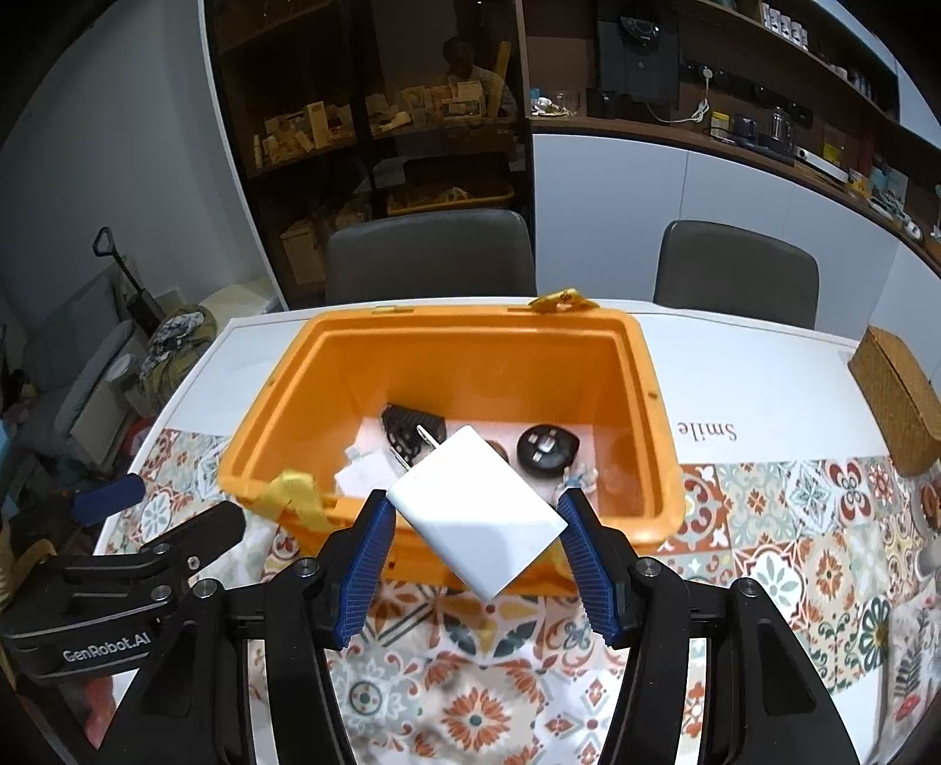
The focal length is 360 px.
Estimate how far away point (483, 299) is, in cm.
55.9
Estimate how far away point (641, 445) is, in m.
0.206
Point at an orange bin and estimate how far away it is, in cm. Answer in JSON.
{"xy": [456, 362], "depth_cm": 32.5}
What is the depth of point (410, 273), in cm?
60.0
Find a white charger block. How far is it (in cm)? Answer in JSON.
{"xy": [462, 498], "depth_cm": 10.1}
